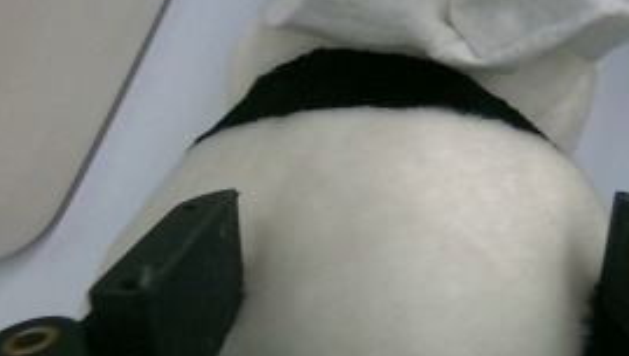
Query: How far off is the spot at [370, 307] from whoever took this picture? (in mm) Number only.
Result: 93
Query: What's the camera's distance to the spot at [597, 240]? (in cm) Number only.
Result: 11.4
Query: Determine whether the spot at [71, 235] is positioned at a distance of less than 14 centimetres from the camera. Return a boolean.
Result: false
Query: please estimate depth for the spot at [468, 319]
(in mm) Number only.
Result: 90
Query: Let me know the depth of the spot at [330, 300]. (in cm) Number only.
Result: 9.6
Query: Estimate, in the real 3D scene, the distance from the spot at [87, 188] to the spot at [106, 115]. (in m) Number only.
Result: 0.037
